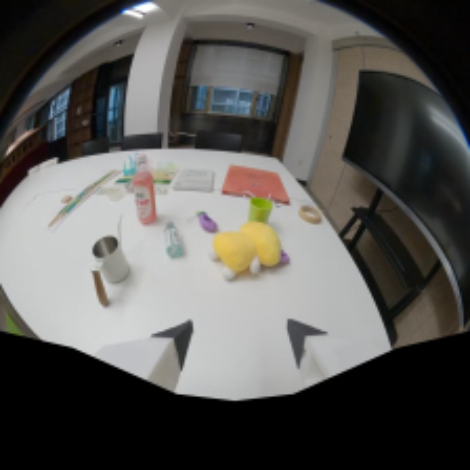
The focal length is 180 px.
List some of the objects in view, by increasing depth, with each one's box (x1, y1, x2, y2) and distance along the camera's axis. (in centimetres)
yellow plush toy: [210, 222, 290, 281], 42.6 cm
pink bottle: [132, 153, 157, 225], 44.7 cm
green cup: [248, 197, 273, 222], 52.4 cm
purple eggplant toy: [197, 212, 218, 233], 53.6 cm
tape roll: [298, 206, 321, 225], 72.1 cm
white notebook: [172, 170, 214, 191], 79.9 cm
red folder: [222, 166, 290, 204], 87.3 cm
black chair: [122, 132, 164, 151], 148.8 cm
black chair: [82, 136, 109, 155], 157.3 cm
black chair: [195, 130, 241, 153], 168.8 cm

